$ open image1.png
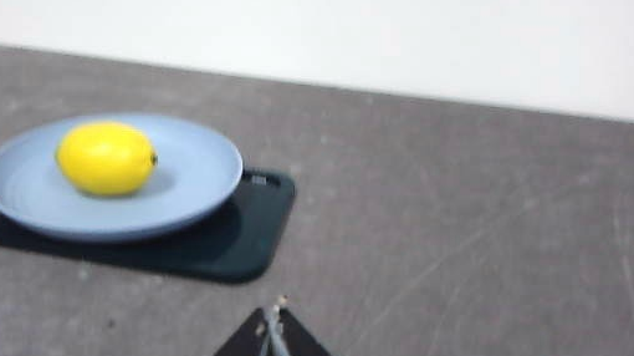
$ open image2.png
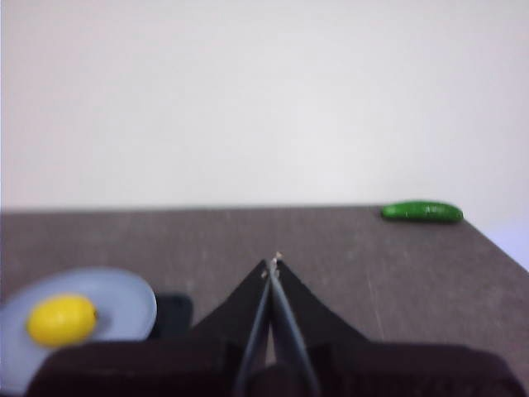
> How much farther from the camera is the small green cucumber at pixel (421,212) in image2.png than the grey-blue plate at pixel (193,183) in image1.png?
12.5 in
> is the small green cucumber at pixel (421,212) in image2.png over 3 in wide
no
